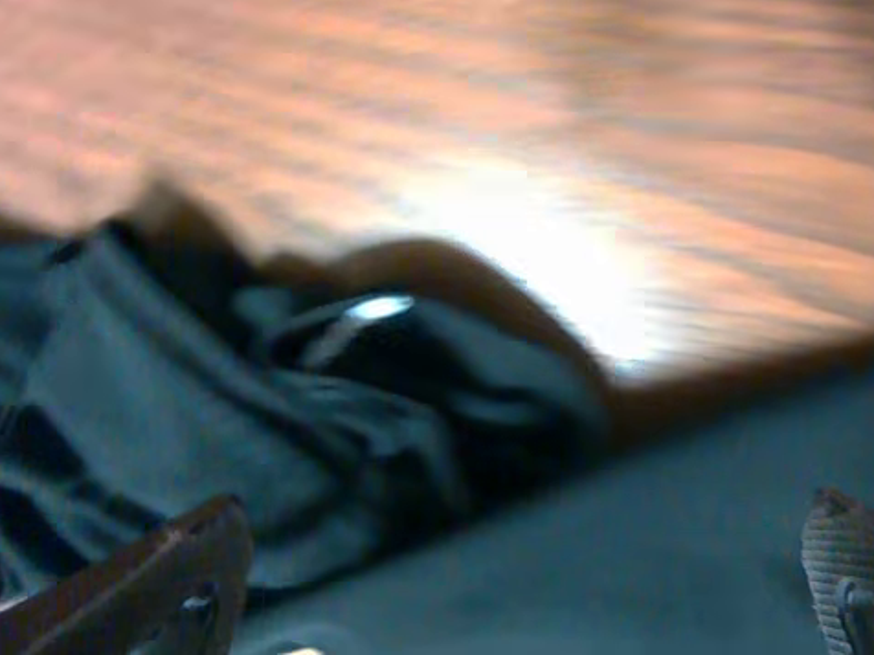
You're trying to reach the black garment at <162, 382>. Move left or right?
It's left for the black garment at <162, 382>.
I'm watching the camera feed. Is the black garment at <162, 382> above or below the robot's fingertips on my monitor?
In the frame, the black garment at <162, 382> is above the robot's fingertips.
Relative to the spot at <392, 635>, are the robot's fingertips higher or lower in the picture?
In the picture, the robot's fingertips appear higher than the spot at <392, 635>.
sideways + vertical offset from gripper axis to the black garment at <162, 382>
Move 13.8 centimeters left and 4.3 centimeters down.
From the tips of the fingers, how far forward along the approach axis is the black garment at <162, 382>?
12.3 centimeters from the fingertips.
